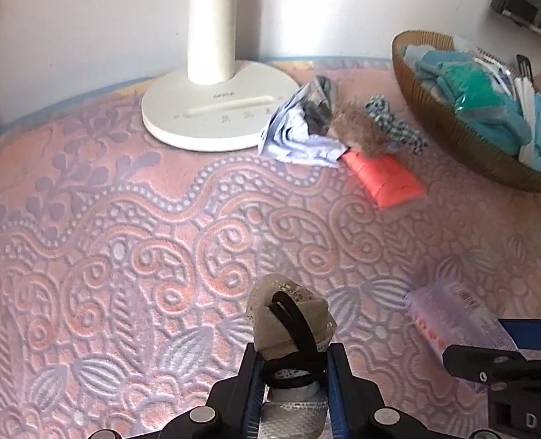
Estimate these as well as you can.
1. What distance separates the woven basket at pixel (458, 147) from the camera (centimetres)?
25.8 cm
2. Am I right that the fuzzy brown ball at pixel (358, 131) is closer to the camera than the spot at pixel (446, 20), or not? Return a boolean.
True
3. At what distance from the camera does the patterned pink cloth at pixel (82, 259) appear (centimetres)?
20.4 cm
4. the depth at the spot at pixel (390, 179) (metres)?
0.248 m
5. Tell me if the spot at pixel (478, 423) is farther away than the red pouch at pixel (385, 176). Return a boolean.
False
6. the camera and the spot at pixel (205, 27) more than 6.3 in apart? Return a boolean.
True
